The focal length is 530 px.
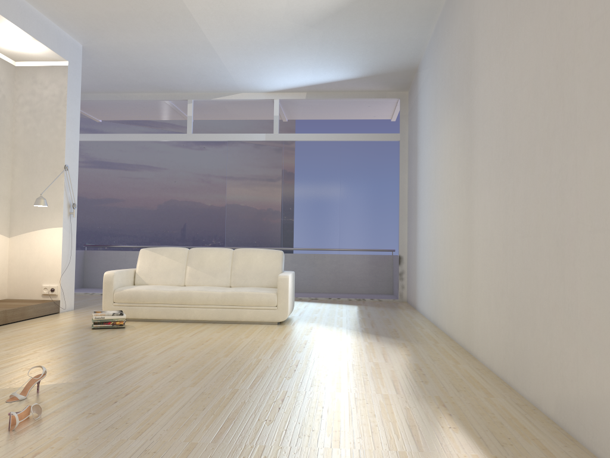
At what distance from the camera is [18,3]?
579 cm

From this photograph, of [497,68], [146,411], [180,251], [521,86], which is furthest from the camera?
[180,251]

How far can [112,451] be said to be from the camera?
219cm

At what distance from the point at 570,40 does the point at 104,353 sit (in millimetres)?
3824

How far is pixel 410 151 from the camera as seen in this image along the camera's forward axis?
8599 millimetres

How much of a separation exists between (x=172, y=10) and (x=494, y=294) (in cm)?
476

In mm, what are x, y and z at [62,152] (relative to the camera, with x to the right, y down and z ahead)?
(-3118, -976, 6785)

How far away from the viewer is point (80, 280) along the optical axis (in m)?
10.4

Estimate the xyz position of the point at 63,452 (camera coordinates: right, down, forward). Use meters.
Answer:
(-0.99, 0.92, 2.17)

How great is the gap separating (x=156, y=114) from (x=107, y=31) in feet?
12.5

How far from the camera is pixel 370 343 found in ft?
15.9

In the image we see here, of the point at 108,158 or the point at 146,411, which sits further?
the point at 108,158

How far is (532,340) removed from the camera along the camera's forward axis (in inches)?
117

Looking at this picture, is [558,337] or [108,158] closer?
[558,337]

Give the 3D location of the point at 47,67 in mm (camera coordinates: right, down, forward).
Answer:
(-3332, -2096, 6847)

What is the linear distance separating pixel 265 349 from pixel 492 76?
9.20ft

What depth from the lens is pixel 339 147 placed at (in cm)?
914

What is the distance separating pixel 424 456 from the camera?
2187mm

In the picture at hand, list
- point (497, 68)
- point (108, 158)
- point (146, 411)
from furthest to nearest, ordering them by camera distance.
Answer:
point (108, 158)
point (497, 68)
point (146, 411)

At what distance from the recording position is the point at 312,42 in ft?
22.9

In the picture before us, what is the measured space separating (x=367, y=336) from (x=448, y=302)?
35.4 inches

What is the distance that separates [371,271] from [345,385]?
577 centimetres

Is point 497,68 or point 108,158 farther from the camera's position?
point 108,158
